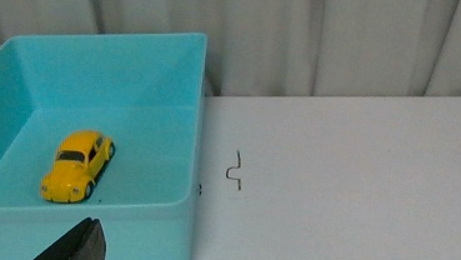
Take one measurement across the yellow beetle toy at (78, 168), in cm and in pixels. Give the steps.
True size: about 4.4 cm
Edges: (56, 157), (97, 178)
Size in the image = sqrt((97 - 56)^2 + (178 - 157)^2) = 46 px
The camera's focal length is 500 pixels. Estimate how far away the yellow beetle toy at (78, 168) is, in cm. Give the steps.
Depth = focal length * true size / size in the image = 500 * 4.4 / 46 = 47.8 cm
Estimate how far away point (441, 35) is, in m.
0.638
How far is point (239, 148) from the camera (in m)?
0.582
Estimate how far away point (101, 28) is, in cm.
61.7
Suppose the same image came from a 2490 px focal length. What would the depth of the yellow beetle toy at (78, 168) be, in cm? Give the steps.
Depth = focal length * true size / size in the image = 2490 * 4.4 / 46 = 238.2 cm
